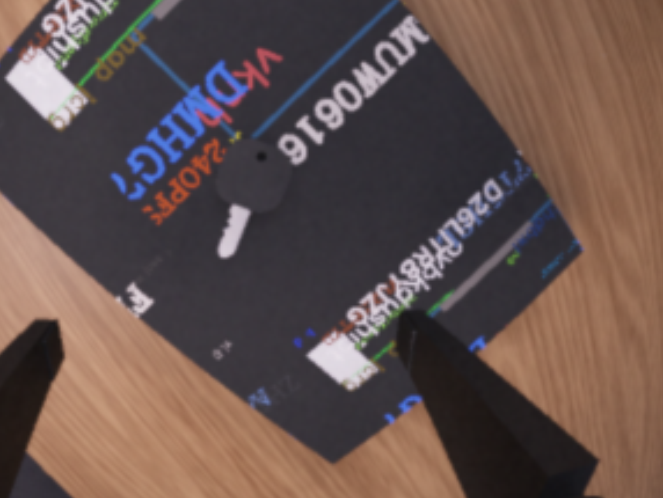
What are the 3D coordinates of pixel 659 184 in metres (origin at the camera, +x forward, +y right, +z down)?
(0.275, 0.204, -0.033)

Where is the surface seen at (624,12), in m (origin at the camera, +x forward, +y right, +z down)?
(0.231, 0.166, -0.120)

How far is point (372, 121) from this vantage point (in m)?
0.20

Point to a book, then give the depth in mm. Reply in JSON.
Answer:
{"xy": [293, 72], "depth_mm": 183}

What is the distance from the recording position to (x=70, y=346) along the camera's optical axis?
0.24m

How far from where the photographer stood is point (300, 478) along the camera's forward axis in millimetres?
303

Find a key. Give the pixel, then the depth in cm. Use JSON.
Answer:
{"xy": [251, 184], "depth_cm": 19.2}

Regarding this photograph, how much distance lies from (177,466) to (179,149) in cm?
20.0

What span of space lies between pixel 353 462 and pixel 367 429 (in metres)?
0.07

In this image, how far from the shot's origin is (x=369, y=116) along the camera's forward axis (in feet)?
0.64

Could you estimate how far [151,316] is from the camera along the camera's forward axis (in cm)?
20.9

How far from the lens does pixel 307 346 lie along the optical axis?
228 millimetres

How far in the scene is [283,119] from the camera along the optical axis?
189 mm

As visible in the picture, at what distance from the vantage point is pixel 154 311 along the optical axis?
20.9 cm
